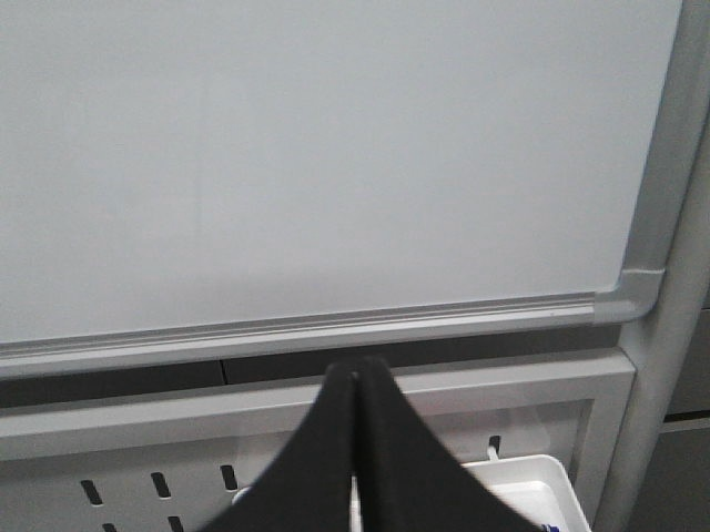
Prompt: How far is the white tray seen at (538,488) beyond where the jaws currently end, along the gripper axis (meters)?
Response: Around 0.157 m to go.

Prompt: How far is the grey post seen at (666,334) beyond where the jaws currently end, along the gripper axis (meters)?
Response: Around 0.143 m to go.

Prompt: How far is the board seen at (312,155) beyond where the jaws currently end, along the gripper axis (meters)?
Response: Around 0.123 m to go.

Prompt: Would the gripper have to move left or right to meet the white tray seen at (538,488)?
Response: From what I can see, right.

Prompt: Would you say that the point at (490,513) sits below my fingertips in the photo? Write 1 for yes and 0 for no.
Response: 1.

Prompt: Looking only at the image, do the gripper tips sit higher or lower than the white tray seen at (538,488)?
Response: The gripper tips are higher in the image.

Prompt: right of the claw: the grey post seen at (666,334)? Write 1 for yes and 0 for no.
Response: 1

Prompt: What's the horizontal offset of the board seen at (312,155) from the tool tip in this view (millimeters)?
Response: Just about 18 mm left.

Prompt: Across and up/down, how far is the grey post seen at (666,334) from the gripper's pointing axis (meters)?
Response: Move 0.155 m right and 0.063 m down.

